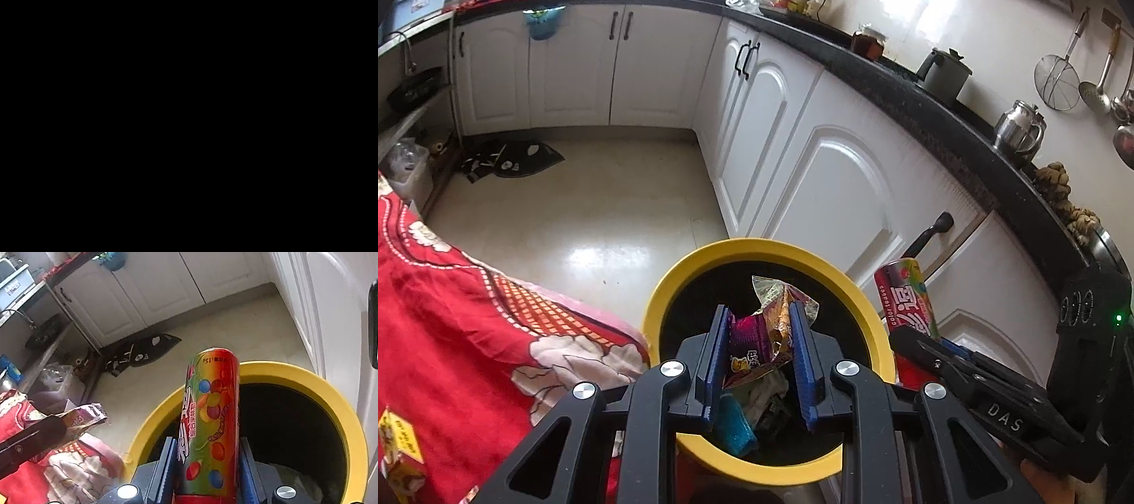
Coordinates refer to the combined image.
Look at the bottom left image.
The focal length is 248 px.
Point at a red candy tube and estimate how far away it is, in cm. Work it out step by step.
Position in the image: (208, 438)
Edges: (177, 439), (239, 443)
Size in pixels = sqrt((239 - 177)^2 + (443 - 439)^2) = 62 px
Actual size ≈ 2.8 cm
Distance from the camera = focal length * actual size / size in pixels = 248 * 2.8 / 62 = 11.2 cm
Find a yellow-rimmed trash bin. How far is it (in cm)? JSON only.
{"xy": [357, 438], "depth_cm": 19.1}
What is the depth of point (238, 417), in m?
0.12
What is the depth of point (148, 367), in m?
1.42
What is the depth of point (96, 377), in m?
1.55
